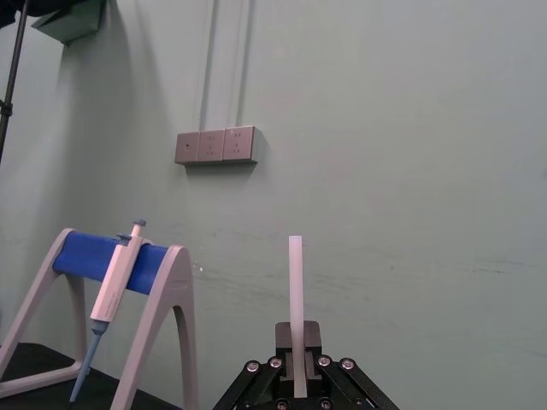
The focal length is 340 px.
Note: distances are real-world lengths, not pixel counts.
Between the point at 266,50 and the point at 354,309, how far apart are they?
68.3cm

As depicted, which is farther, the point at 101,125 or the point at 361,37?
the point at 101,125

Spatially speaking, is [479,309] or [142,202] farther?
[142,202]

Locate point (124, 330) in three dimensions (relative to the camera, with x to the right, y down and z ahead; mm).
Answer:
(-472, 374, 1035)

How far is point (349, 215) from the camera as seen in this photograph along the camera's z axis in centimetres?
72.7

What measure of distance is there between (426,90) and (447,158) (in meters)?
0.15

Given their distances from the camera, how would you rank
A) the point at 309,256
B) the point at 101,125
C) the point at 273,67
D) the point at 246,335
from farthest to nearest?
the point at 101,125 > the point at 273,67 > the point at 246,335 > the point at 309,256

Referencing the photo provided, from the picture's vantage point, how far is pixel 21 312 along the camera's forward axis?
548mm

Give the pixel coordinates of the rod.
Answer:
(296, 290)

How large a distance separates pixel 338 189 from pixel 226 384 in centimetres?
54.8

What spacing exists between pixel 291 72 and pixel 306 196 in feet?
1.05

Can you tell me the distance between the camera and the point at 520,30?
0.61 m

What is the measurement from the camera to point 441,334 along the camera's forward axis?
61.6 cm

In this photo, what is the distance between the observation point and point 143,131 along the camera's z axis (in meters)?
1.09

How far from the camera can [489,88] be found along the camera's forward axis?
2.053 ft

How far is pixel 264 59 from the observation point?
88.6 centimetres

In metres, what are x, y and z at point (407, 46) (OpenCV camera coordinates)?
(0.277, -0.349, 0.710)

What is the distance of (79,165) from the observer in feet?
4.11
